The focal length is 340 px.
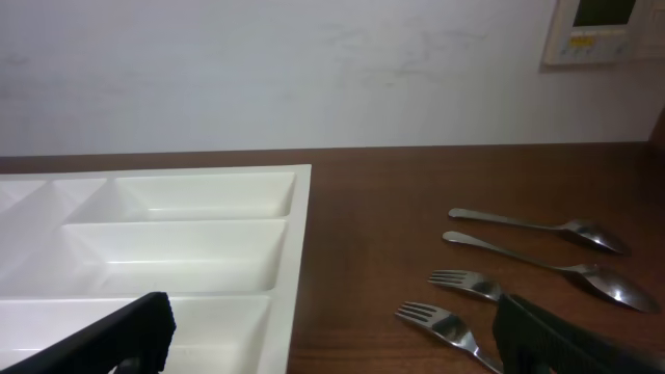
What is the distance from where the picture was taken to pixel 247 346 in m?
0.268

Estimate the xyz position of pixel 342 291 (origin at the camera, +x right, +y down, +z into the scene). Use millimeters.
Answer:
(12, 101, 323)

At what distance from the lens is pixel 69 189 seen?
1.463 feet

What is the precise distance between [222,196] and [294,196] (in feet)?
0.399

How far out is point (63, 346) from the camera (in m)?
0.063

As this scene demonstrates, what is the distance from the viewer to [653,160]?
0.542 m

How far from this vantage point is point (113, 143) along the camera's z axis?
2.060ft

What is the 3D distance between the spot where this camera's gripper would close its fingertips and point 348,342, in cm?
20.3

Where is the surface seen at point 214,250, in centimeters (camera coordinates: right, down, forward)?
(-12.4, 7.0, 36.2)

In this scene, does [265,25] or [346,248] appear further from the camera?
[265,25]

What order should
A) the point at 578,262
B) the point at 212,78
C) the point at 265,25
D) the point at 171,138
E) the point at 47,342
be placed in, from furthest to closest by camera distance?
the point at 171,138, the point at 212,78, the point at 265,25, the point at 578,262, the point at 47,342

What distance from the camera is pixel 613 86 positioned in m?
0.566

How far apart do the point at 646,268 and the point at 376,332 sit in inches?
11.26

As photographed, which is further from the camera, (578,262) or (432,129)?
(432,129)

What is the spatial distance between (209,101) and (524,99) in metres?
0.546

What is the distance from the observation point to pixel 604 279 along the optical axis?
30.9 cm

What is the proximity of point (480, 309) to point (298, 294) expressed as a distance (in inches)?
6.52

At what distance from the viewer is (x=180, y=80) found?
0.574 metres

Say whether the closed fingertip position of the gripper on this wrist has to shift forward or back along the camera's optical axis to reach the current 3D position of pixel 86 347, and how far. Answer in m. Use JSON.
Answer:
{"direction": "back", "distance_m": 0.031}

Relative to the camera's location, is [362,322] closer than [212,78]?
Yes

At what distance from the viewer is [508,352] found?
0.087 meters

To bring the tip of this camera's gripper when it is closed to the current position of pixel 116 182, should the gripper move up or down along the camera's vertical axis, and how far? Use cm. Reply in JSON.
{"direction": "up", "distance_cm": 3.9}

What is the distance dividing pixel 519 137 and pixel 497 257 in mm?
342

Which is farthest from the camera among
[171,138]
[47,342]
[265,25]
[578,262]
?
[171,138]

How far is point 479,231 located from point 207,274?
309 millimetres

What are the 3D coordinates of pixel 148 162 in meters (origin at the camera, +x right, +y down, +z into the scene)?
(-0.322, -0.041, 0.595)

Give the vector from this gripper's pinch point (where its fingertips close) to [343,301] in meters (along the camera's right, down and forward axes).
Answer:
(0.013, 0.073, 0.217)
